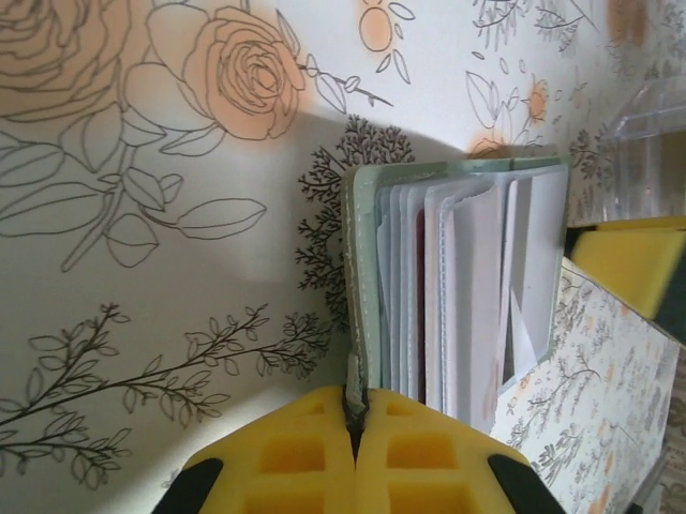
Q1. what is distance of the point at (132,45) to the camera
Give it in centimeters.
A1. 7.3 centimeters

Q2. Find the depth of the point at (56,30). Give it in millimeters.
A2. 65 millimeters

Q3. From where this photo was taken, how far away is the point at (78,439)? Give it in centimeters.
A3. 7.6 centimeters

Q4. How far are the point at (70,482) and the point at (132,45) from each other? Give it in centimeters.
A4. 8.0 centimeters

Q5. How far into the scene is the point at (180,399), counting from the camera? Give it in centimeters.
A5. 8.8 centimeters

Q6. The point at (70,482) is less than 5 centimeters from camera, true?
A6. No

